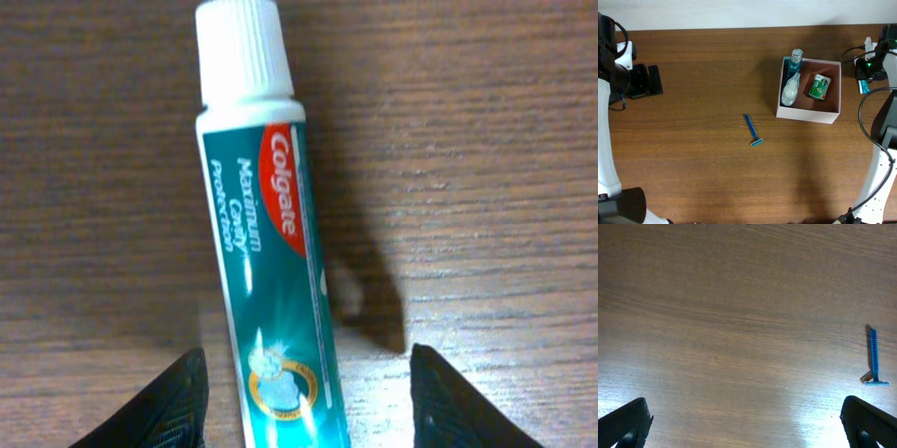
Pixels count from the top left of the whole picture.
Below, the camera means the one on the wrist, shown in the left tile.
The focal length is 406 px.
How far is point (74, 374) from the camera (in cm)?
10.5
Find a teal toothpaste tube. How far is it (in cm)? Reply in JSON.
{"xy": [263, 237], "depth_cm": 7.6}
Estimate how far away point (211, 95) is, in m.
0.076
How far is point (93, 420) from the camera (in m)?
0.107
